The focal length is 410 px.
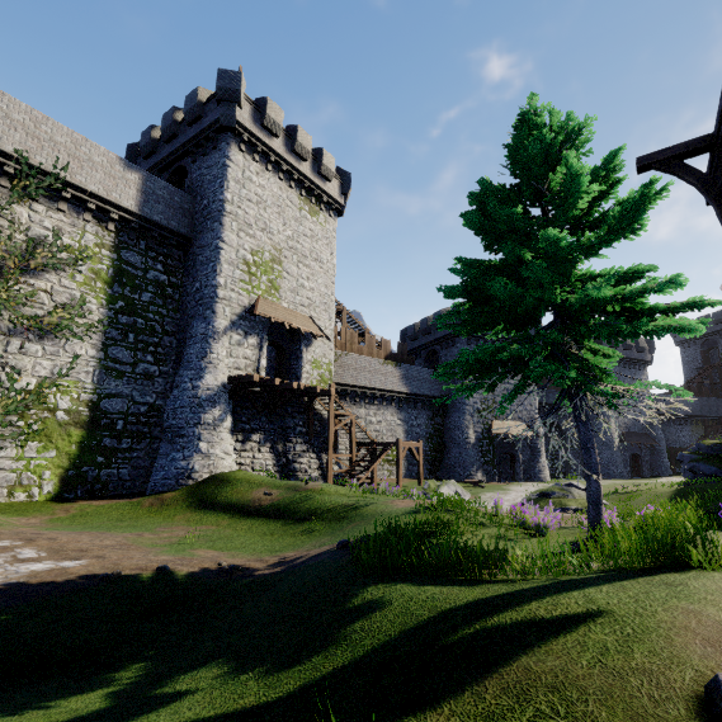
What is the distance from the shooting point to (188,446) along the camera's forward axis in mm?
18946

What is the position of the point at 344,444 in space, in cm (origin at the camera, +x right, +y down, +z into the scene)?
(-128, 654, 3139)

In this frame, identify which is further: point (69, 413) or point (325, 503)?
point (69, 413)

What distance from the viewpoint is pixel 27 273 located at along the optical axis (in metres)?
17.3

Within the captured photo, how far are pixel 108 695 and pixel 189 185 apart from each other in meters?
25.8

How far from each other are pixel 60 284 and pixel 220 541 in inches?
552

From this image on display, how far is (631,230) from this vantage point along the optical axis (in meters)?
8.43

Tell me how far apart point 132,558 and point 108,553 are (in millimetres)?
1048

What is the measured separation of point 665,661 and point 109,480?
21.4 metres

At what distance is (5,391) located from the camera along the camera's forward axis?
16.2 m

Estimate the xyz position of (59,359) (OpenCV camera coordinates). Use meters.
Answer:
(-13.07, -0.03, 17.82)

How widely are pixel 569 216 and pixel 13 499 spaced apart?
21.2 metres

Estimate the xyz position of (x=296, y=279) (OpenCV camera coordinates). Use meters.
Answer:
(-4.16, -5.19, 26.35)

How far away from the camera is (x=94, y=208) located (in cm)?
1947

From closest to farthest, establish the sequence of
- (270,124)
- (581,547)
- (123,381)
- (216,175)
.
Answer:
(581,547) → (123,381) → (216,175) → (270,124)

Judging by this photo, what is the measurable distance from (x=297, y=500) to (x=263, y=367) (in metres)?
9.77

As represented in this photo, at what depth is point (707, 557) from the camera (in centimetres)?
424

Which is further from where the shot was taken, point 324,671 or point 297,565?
point 297,565

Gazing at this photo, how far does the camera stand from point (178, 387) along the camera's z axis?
2026 cm

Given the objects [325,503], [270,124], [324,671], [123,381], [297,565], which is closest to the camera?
[324,671]

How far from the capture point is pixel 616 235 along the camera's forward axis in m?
8.43

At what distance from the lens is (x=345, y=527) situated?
11.6 meters

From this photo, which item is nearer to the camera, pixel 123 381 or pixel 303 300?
pixel 123 381
